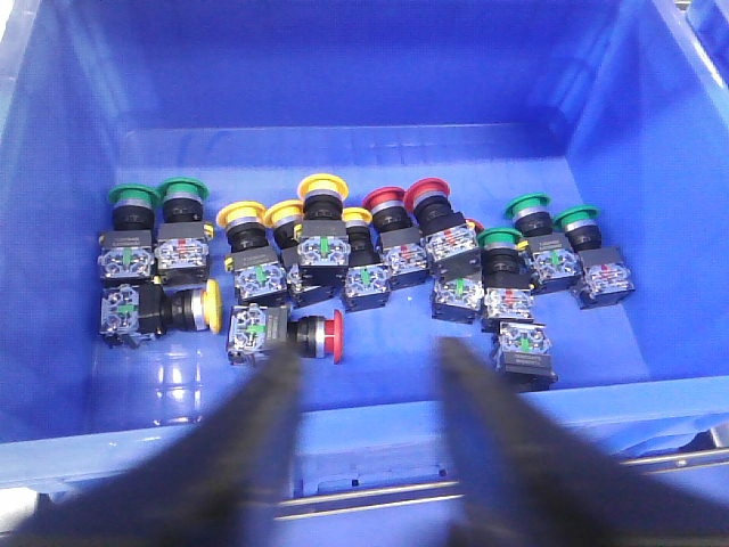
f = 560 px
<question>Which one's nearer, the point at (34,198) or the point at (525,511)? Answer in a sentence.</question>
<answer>Of the point at (525,511) and the point at (34,198), the one nearer the lens is the point at (525,511).</answer>
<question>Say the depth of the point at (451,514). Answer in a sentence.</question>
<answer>Along the camera's viewing axis, the point at (451,514) is 353 mm out.</answer>
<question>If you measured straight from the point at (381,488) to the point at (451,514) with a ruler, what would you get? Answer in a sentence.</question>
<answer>The direct distance between the point at (381,488) and the point at (451,514) works out to 47 mm.</answer>
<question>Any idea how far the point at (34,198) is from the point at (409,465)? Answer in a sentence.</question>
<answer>The distance from the point at (34,198) to the point at (409,465) is 267 mm.</answer>
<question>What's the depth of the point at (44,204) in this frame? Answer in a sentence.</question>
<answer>In camera coordinates, the point at (44,204) has a depth of 322 mm.</answer>
